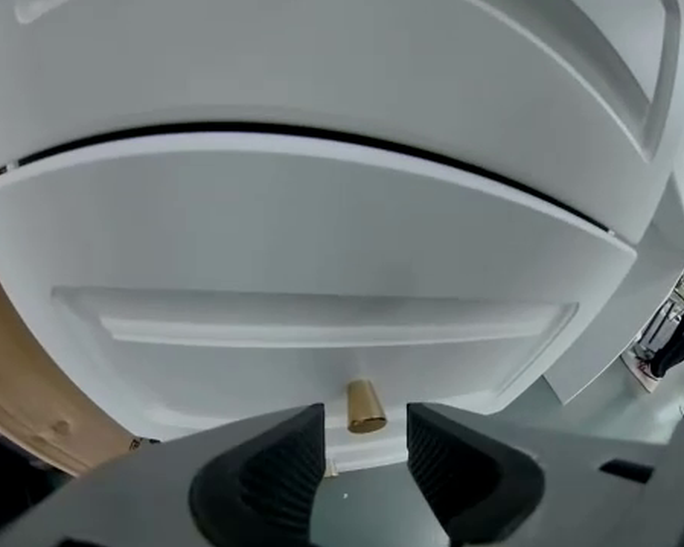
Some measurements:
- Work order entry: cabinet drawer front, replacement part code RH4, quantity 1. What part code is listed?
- RH4
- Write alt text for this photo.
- A gripper's two dark fingers reach toward a gold-colored knob on a white paneled drawer front.
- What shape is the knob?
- It is a tapered cylinder with a flat, round end.
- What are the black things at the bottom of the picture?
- Ridged gripper fingers
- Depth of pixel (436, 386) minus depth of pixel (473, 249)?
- 1.6 inches
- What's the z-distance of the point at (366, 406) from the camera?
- 3.9 inches
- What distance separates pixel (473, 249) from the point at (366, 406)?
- 3.4 inches
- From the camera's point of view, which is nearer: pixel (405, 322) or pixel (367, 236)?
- pixel (367, 236)
